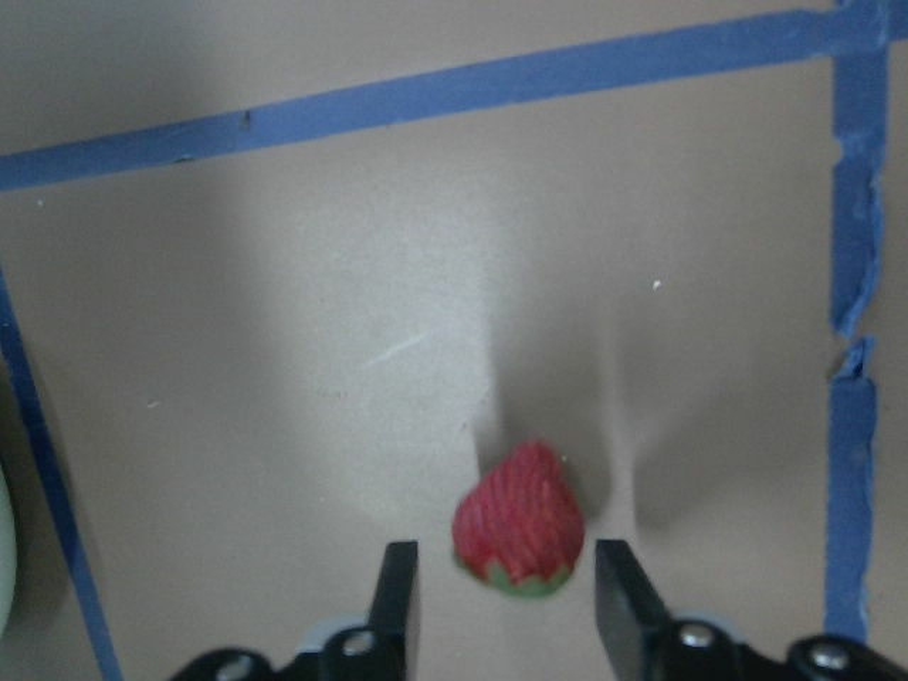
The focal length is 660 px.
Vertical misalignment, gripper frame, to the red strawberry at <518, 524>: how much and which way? up by 1.9 cm
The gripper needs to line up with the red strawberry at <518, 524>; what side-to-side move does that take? right by 0.2 cm
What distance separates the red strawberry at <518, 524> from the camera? 14.7 cm
